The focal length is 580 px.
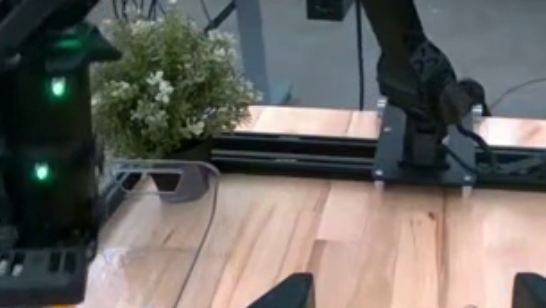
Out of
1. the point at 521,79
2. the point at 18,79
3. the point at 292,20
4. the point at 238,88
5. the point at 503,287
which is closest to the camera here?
the point at 18,79

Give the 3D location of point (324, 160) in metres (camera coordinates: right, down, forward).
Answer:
(0.069, 0.009, 0.751)

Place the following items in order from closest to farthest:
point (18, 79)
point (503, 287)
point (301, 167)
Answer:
point (18, 79), point (503, 287), point (301, 167)

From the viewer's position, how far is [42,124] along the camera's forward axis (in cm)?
37.8

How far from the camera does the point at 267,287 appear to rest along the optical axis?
58.5 cm

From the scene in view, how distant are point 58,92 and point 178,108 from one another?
247 millimetres

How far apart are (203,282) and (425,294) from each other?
0.740 feet

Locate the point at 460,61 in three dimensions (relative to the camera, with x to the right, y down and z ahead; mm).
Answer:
(989, -486, 2978)

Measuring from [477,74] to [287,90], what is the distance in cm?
95.8

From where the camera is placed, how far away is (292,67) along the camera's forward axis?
3.06 m

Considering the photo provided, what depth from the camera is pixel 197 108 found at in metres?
0.64

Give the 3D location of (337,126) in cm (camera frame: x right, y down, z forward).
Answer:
(9.5, -3.9, 83.6)

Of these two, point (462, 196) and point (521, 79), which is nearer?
point (462, 196)

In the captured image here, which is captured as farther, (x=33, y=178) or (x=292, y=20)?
(x=292, y=20)

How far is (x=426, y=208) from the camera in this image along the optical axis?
2.173 feet

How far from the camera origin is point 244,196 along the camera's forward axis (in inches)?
28.47

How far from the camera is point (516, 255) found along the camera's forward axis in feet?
1.90

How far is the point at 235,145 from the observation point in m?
0.79

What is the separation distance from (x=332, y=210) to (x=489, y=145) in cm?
21.9

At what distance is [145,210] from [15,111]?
36.0cm

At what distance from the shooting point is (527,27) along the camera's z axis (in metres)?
3.30

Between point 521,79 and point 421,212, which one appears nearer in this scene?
point 421,212

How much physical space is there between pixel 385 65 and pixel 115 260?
35.9 cm
